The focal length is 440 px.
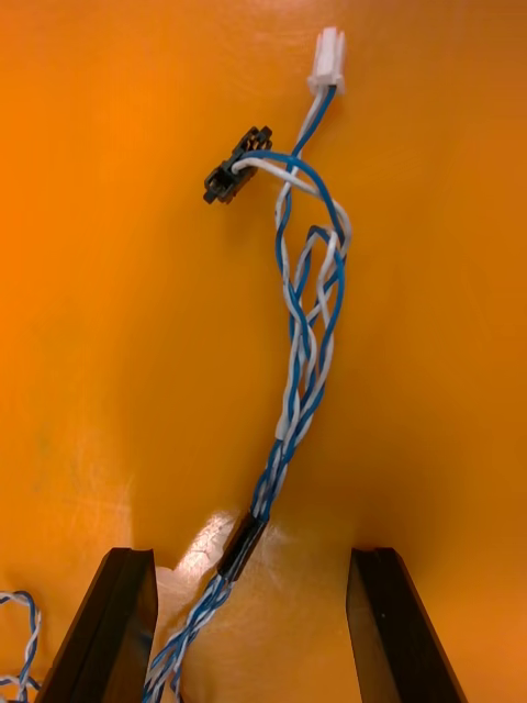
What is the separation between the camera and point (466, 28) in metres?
0.07

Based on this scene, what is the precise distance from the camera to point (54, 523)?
110 mm

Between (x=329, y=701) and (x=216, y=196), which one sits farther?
(x=329, y=701)

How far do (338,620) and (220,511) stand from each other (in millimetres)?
41

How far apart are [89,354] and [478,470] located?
88mm

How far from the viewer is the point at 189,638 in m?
0.11

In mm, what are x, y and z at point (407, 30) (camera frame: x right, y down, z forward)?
(26, -55, 73)

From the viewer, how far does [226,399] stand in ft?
0.31

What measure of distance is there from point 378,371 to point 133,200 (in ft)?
0.20

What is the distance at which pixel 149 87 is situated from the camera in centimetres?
8.1

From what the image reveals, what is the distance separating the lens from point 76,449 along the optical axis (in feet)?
0.34

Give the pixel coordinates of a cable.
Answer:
(310, 330)

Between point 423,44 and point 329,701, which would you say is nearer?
point 423,44

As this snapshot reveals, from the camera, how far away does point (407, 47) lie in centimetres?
7.4

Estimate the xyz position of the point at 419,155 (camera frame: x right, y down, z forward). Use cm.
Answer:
(3.0, -3.6, 7.8)

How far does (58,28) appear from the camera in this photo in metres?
0.08

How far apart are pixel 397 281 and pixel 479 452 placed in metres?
0.04
